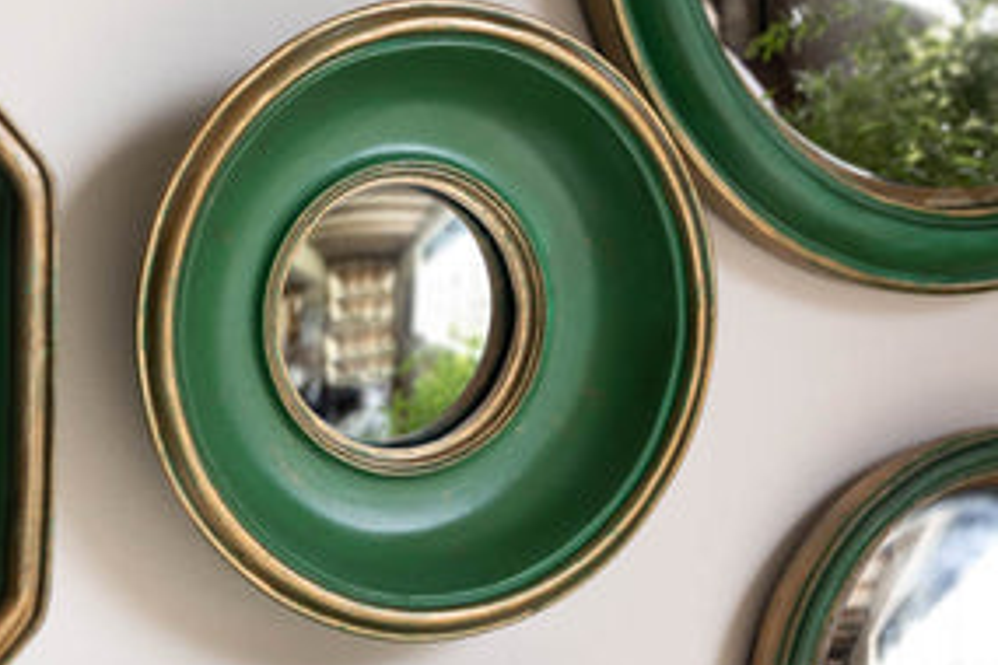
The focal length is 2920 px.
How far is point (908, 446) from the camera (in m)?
1.175
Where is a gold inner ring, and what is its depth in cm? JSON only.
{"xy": [502, 341], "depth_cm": 108.8}
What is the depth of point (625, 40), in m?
1.099
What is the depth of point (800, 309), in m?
1.159
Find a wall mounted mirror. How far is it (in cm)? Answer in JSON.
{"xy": [421, 320], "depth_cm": 106.7}
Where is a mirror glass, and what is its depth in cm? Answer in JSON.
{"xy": [393, 313], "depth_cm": 106.1}
